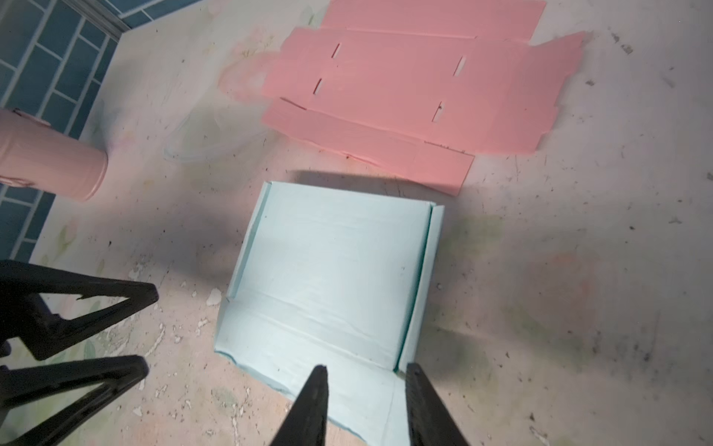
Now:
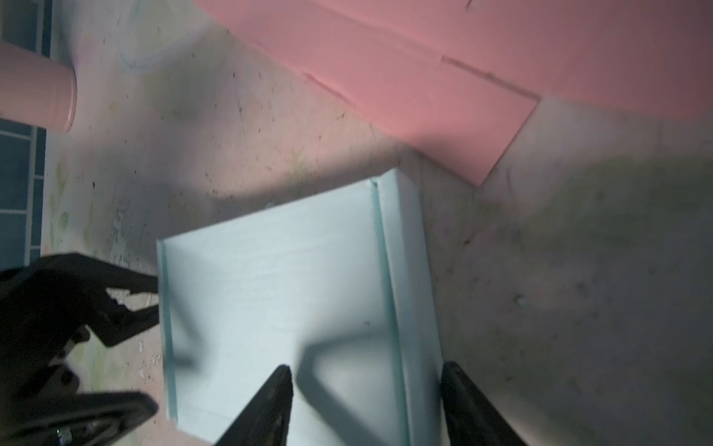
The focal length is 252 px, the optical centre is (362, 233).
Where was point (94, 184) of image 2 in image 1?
[110, 243]
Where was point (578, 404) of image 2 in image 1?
[471, 336]
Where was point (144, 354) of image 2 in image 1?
[145, 391]
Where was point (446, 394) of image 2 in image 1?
on the gripper
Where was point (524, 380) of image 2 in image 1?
[445, 330]
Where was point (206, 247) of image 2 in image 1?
[257, 269]
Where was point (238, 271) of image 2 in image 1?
[282, 280]
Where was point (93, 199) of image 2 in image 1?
[105, 255]
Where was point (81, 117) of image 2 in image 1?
[107, 189]
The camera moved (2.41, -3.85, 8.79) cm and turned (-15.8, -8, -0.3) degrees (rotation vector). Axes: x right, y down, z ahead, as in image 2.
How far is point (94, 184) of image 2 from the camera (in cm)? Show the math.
Same point in image 1: (110, 243)
Lens distortion: small
Without the rotation = (110, 243) rotated by (15.8, 8, 0.3) degrees = (167, 174)
Parallax in x = 167 - 94 = 73 px
Pixels from centre = 167 - 362 = -195 px
Depth = (focal length * move right - pixels from centre * move ahead) / parallax = (252 * 2.41 - (-195) * 8.79) / 73 = (607.32 - (-1714.05)) / 73 = 2321.37 / 73 = 31.8 cm
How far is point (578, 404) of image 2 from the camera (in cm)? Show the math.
Same point in image 1: (471, 336)
Lens distortion: small, but non-square pixels can throw off triangulation
Estimated depth: about 9.1 cm
